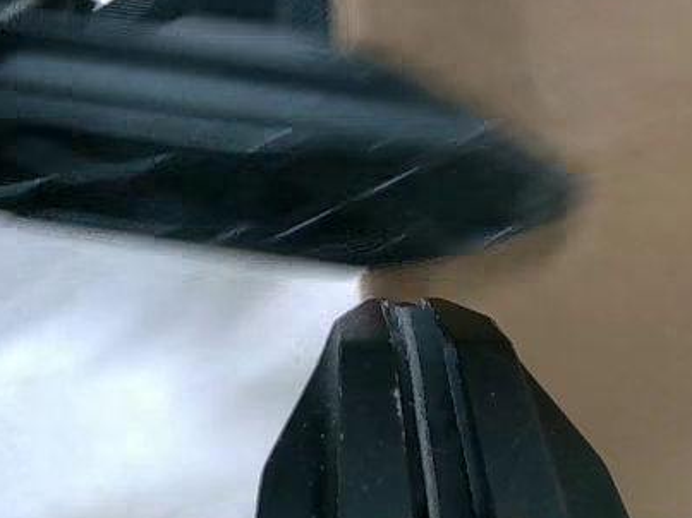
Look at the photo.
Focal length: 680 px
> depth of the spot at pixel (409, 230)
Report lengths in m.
0.086 meters, roughly.
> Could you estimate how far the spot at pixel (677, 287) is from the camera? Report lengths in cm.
It's 10.1 centimeters away.
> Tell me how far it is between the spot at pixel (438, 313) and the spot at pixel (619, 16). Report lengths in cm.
I'd say 4.2 centimeters.
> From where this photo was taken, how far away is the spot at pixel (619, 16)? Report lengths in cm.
8.1 centimeters or so.
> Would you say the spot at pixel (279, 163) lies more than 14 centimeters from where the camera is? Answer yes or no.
no
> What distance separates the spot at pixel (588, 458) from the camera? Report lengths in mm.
I'd say 65 millimeters.
